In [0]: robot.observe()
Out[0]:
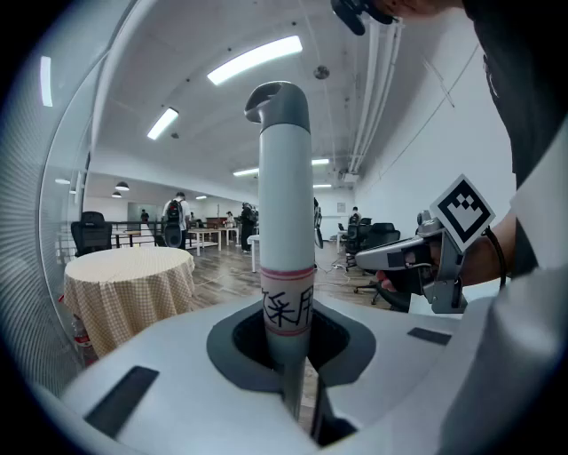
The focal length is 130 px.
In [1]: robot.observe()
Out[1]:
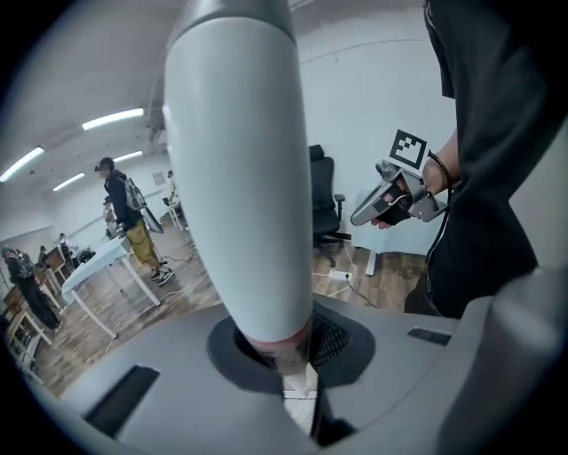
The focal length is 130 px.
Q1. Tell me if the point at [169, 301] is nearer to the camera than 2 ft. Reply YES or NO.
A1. NO.

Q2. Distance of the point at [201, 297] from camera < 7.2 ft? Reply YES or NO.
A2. YES.

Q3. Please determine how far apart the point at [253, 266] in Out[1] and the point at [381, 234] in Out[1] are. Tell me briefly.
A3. Straight line: 3.3 ft.

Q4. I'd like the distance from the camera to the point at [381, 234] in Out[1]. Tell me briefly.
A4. Roughly 2.6 ft.

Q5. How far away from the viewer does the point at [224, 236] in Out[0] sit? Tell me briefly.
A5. Its depth is about 18.3 ft.

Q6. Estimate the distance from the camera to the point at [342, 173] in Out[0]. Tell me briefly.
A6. The point at [342, 173] in Out[0] sits about 15.6 ft away.

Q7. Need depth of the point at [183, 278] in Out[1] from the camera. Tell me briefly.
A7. The depth is 4.6 ft.

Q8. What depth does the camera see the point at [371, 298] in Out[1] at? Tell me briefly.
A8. Estimated at 2.8 ft.

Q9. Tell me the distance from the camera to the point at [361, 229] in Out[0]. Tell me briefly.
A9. Around 9.9 ft.

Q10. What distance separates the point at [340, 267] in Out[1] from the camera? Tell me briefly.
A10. Estimated at 3.9 ft.

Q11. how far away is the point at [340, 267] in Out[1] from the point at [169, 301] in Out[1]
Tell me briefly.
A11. Somewhere around 6.0 ft.

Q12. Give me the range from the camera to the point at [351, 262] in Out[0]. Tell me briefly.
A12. Roughly 10.1 ft from the viewpoint.

